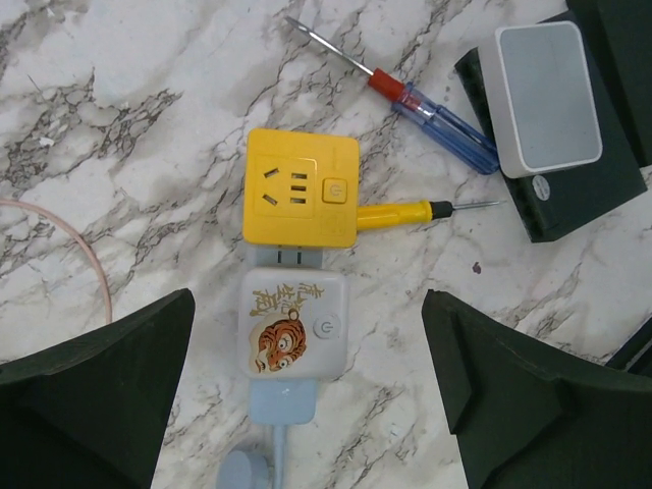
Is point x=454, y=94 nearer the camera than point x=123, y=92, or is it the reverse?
Point x=123, y=92
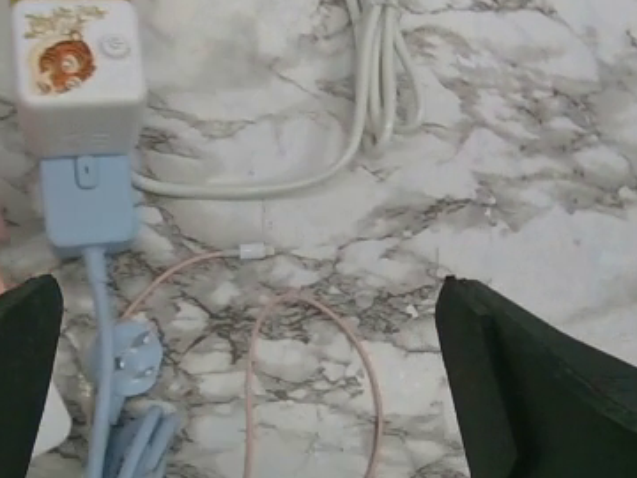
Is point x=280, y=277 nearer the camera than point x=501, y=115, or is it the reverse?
Point x=280, y=277
